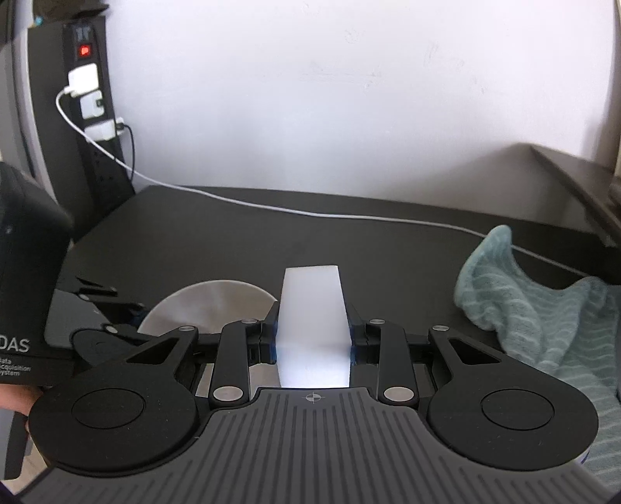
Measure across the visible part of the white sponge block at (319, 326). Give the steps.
Actual size ≈ 2.7 cm
Edges: (277, 329), (348, 325)
Size in the image = √((348 − 277)² + (329 − 325)²) = 71 px
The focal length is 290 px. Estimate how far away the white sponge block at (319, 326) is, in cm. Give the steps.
Distance from the camera = focal length × actual size / size in the image = 290 × 2.7 / 71 = 11.0 cm
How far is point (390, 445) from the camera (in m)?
0.043
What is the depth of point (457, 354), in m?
0.072
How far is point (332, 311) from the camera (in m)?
0.114
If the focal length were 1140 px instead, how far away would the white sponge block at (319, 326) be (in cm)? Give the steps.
Distance from the camera = focal length × actual size / size in the image = 1140 × 2.7 / 71 = 43.4 cm
